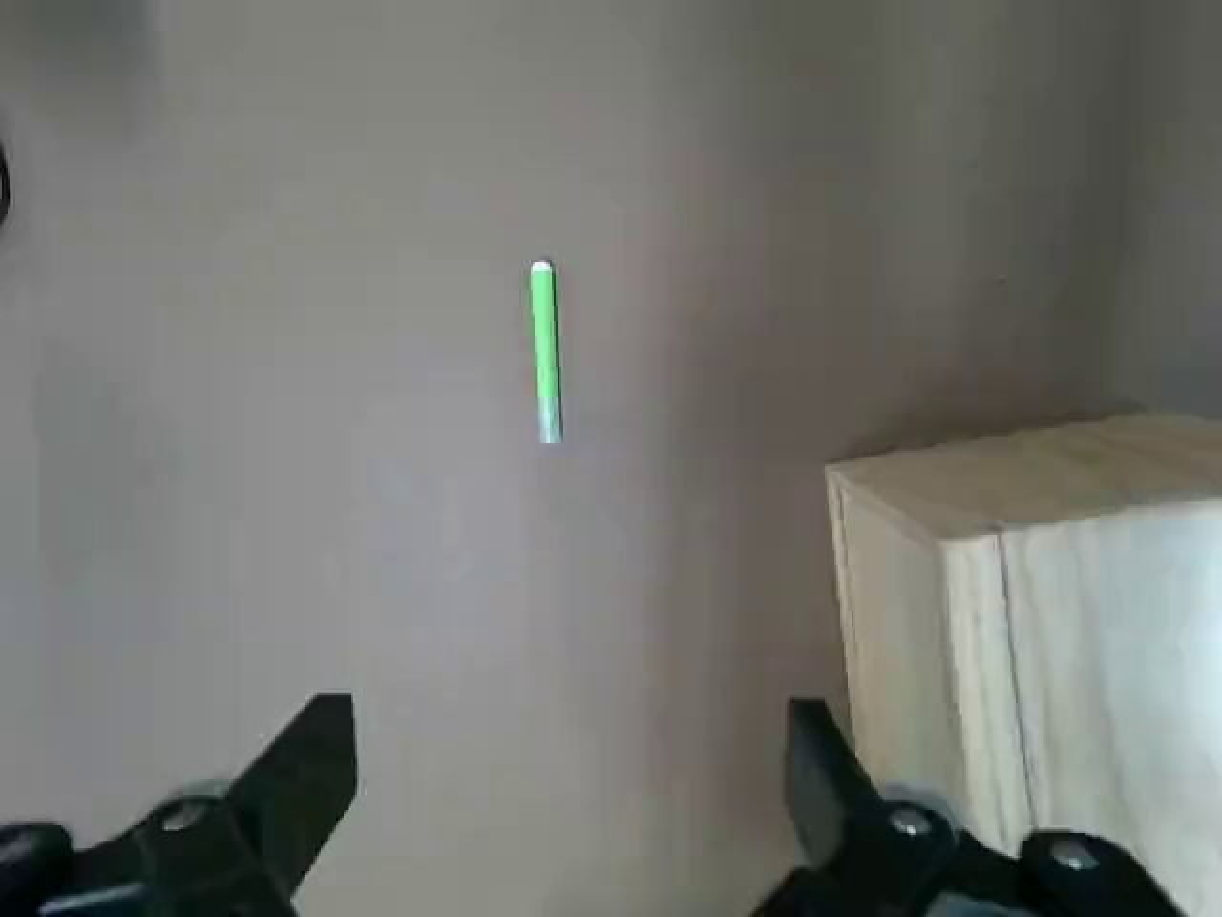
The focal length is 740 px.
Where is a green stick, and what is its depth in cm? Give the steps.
Position in the image: (545, 352)
Edges: (541, 260), (551, 443)
Size in pixels = √((551 - 541)² + (443 - 260)²) = 183 px
Actual size ≈ 13.6 cm
Depth = focal length × actual size / size in pixels = 740 × 13.6 / 183 = 55.0 cm
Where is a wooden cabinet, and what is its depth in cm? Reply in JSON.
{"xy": [1041, 612], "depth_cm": 37.2}
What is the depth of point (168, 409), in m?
0.561
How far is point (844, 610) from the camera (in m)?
0.582
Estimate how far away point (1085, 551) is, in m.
0.368
